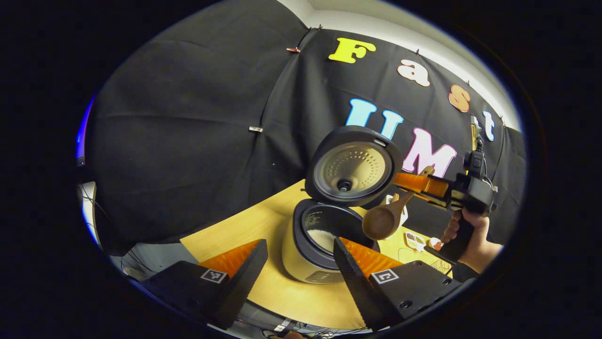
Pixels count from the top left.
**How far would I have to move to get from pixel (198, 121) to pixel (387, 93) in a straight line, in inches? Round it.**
41 in.

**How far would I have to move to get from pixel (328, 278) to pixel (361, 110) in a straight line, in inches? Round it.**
35 in.

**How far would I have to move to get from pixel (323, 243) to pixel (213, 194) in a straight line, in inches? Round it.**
29 in.

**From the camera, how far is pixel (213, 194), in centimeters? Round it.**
81 cm.

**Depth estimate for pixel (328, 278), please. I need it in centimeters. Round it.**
23 cm.

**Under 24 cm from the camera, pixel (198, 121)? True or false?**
False.

